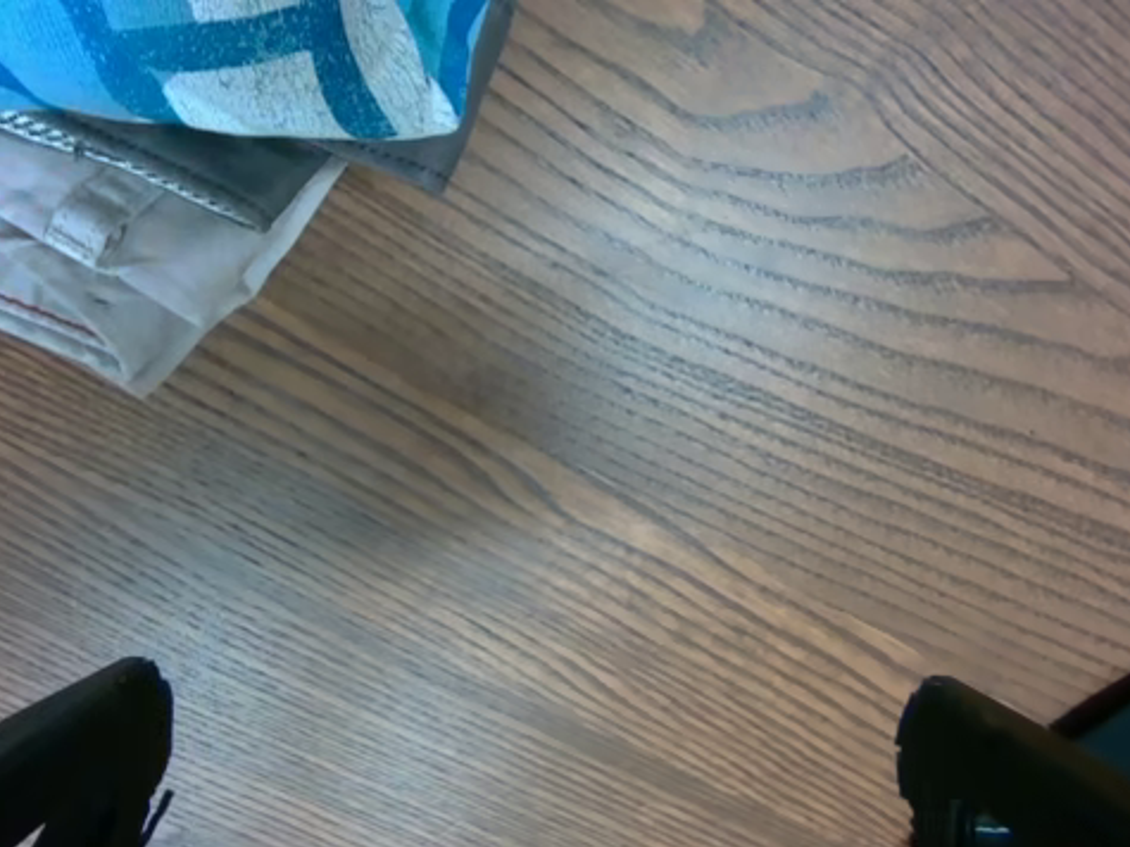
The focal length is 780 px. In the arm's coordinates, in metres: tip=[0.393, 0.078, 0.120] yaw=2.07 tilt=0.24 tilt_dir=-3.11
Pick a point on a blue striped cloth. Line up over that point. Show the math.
Blue striped cloth: at (229, 58)
Spot straight below the gripper: (487, 443)
Error right in the picture: about -0.041 m
Error up in the picture: about 0.081 m
Picture right, in the arm's axes = (cos(yaw), sin(yaw)) = (cos(2.07), sin(2.07)) = (-0.479, 0.878)
Picture up, in the arm's axes = (-sin(yaw), cos(yaw)) = (-0.878, -0.479)
Move = error right * picture right + error up * picture up = -0.041 * (-0.479, 0.878) + 0.081 * (-0.878, -0.479) = (-0.051, -0.075) m
New position = tip + move = (0.393, 0.078) + (-0.051, -0.075) = (0.342, 0.003) m
Length of the move = sqrt((-0.051)^2 + (-0.075)^2) = 0.091 m
Lined up to begin with (within 0.02 m)? 0.091 >= 0.02, so no
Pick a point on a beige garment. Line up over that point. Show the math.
Beige garment: at (39, 227)
Spot straight below the gripper: (487, 443)
Error right in the picture: about -0.094 m
Error up in the picture: about 0.057 m
Picture right, in the arm's axes = (cos(yaw), sin(yaw)) = (cos(2.07), sin(2.07)) = (-0.479, 0.878)
Picture up, in the arm's axes = (-sin(yaw), cos(yaw)) = (-0.878, -0.479)
Move = error right * picture right + error up * picture up = -0.094 * (-0.479, 0.878) + 0.057 * (-0.878, -0.479) = (-0.005, -0.110) m
New position = tip + move = (0.393, 0.078) + (-0.005, -0.110) = (0.388, -0.032) m
Length of the move = sqrt((-0.005)^2 + (-0.110)^2) = 0.110 m
Lined up to begin with (within 0.02 m)? 0.110 >= 0.02, so no
